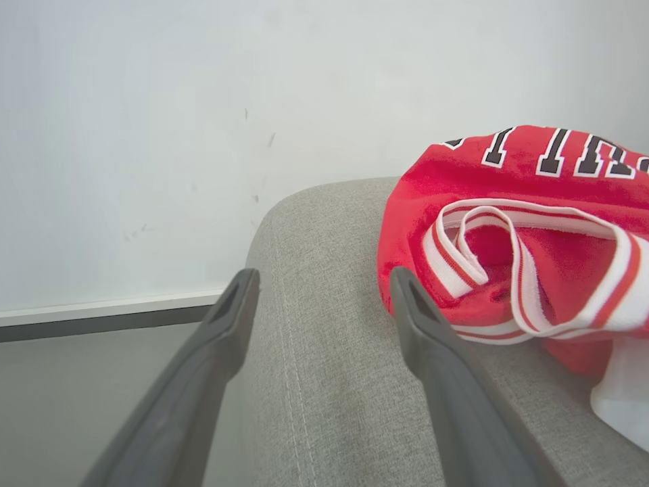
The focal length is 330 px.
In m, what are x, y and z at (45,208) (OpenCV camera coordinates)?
(-0.397, -0.049, 0.466)

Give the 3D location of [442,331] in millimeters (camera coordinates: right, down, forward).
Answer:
(29, 22, 81)

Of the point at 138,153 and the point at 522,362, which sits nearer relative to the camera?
the point at 522,362

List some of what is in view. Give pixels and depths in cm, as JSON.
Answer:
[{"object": "pale wall", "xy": [107, 135], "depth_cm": 42.8}]

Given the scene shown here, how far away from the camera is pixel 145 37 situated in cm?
37.8

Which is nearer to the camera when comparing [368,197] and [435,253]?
[435,253]

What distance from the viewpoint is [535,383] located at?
15.0cm

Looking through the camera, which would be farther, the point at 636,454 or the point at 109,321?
the point at 109,321

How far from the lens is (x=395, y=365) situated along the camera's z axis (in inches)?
6.68

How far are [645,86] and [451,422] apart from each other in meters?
0.740

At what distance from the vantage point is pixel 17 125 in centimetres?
40.4

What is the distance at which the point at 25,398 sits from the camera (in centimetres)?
49.7

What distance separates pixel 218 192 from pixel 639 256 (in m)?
0.479

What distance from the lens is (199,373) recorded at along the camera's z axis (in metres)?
0.070

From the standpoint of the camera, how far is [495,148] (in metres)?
0.201

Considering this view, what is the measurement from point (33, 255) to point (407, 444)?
1.991 feet

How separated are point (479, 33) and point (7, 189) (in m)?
0.676

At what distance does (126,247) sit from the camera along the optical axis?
0.520 metres
